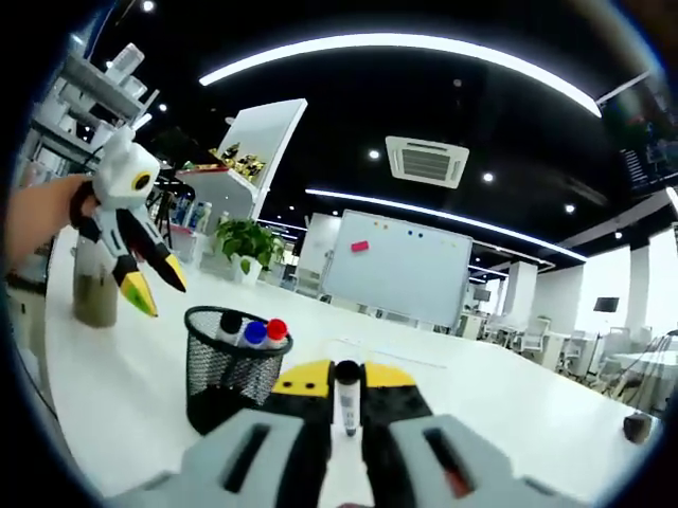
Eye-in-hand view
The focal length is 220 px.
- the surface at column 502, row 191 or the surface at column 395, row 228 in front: surface at column 395, row 228
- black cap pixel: column 348, row 370
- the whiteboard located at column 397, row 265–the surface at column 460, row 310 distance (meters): 0.5
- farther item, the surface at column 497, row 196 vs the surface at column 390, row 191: surface at column 390, row 191
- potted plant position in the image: column 249, row 243
